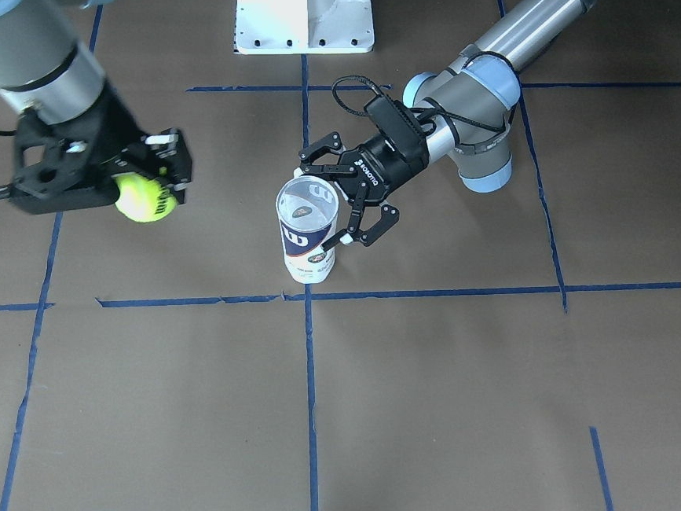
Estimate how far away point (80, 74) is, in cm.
42.2
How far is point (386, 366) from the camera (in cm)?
79.4
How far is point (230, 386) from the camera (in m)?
0.779
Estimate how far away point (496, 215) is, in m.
0.910
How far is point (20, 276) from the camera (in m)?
0.828
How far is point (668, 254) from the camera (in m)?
0.890
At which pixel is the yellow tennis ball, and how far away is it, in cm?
(141, 199), 56.9 cm
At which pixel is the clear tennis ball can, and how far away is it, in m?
(308, 206), 0.756 m
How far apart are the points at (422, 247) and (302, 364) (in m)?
0.266
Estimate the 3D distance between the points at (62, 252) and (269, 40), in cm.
52.1
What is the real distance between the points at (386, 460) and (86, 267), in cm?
53.2
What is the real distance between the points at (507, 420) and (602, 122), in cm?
57.9
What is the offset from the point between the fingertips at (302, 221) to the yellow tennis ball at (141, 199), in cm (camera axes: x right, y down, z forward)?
-15.9, -2.1, -12.2
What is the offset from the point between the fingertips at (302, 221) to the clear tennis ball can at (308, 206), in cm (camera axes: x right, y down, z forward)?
0.3, -2.2, 6.4
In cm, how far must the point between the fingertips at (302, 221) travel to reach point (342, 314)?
19.6
